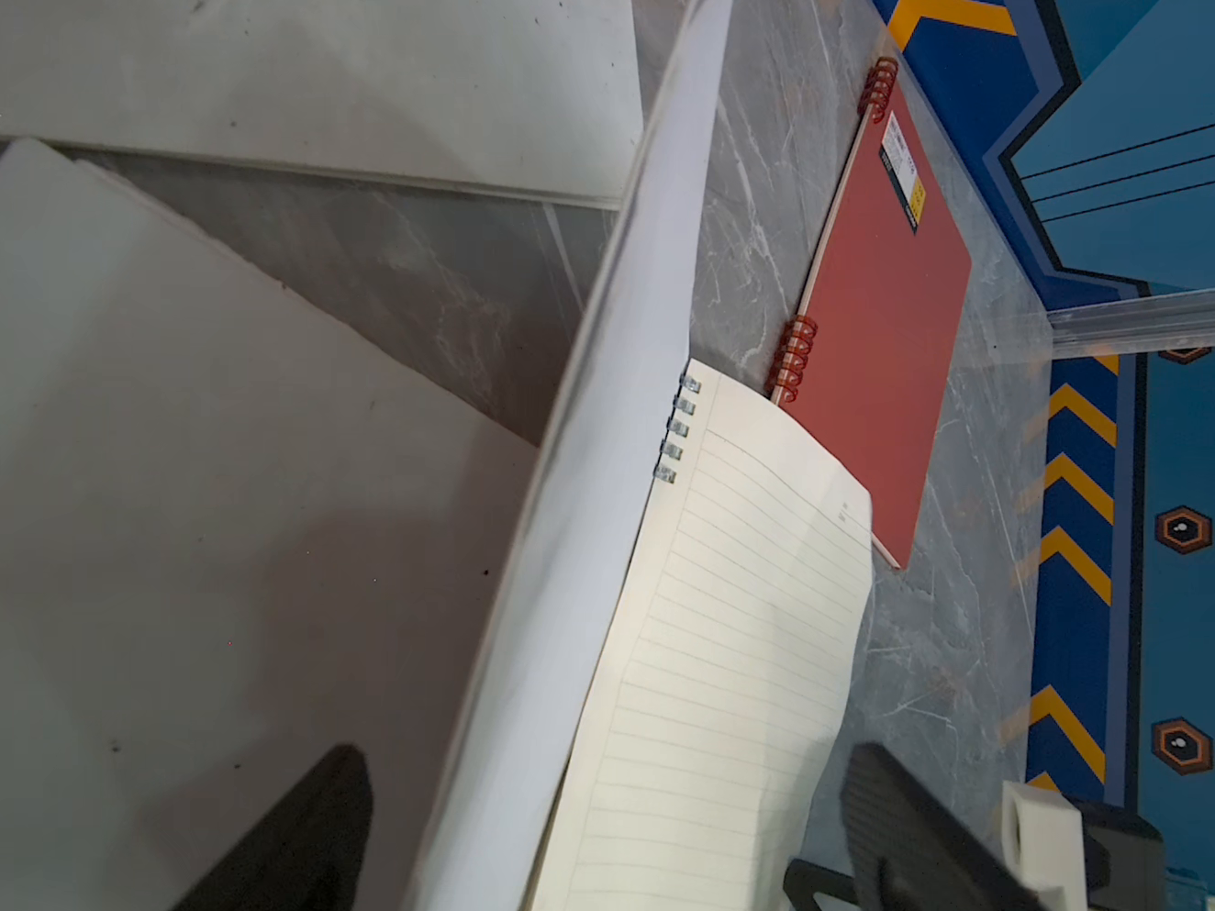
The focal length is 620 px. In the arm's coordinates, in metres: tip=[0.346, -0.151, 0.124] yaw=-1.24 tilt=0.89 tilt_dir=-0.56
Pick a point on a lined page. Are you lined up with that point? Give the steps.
Lined page: pixel (713, 711)
Where the gripper would land if it went straight down: (348, 636)
Error right in the image ≈ 0.158 m
Error up in the image ≈ -0.061 m
Image right, in the arm's axes = (cos(yaw), sin(yaw)) = (cos(-1.24), sin(-1.24)) = (0.325, -0.946)
Image up, in the arm's axes = (-sin(yaw), cos(yaw)) = (0.946, 0.325)
Move = error right × image right + error up × image up = 0.158 × (0.325, -0.946) + (-0.061) × (0.946, 0.325) = (-0.006, -0.169) m
New position = tip + move = (0.346, -0.151) + (-0.006, -0.169) = (0.340, -0.320) m
Distance to move = √((-0.006)² + (-0.169)²) = 0.169 m
Lined up (within 0.02 m)? 0.169 ≥ 0.02, so no
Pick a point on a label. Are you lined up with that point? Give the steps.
Label: pixel (897, 157)
Where the gripper would land if it went straight down: (348, 636)
Error right in the image ≈ 0.357 m
Error up in the image ≈ 0.235 m
Image right, in the arm's axes = (cos(yaw), sin(yaw)) = (cos(-1.24), sin(-1.24)) = (0.325, -0.946)
Image up, in the arm's axes = (-sin(yaw), cos(yaw)) = (0.946, 0.325)
Move = error right × image right + error up × image up = 0.357 × (0.325, -0.946) + 0.235 × (0.946, 0.325) = (0.338, -0.261) m
New position = tip + move = (0.346, -0.151) + (0.338, -0.261) = (0.684, -0.412) m
Distance to move = √(0.338² + (-0.261)²) = 0.427 m
Lined up (within 0.02 m)? 0.427 ≥ 0.02, so no
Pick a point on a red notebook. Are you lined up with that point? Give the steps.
Red notebook: pixel (860, 372)
Where the gripper would land if it went straight down: (348, 636)
Error right in the image ≈ 0.300 m
Error up in the image ≈ 0.094 m
Image right, in the arm's axes = (cos(yaw), sin(yaw)) = (cos(-1.24), sin(-1.24)) = (0.325, -0.946)
Image up, in the arm's axes = (-sin(yaw), cos(yaw)) = (0.946, 0.325)
Move = error right × image right + error up × image up = 0.300 × (0.325, -0.946) + 0.094 × (0.946, 0.325) = (0.186, -0.253) m
New position = tip + move = (0.346, -0.151) + (0.186, -0.253) = (0.532, -0.404) m
Distance to move = √(0.186² + (-0.253)²) = 0.314 m
Lined up (within 0.02 m)? 0.314 ≥ 0.02, so no
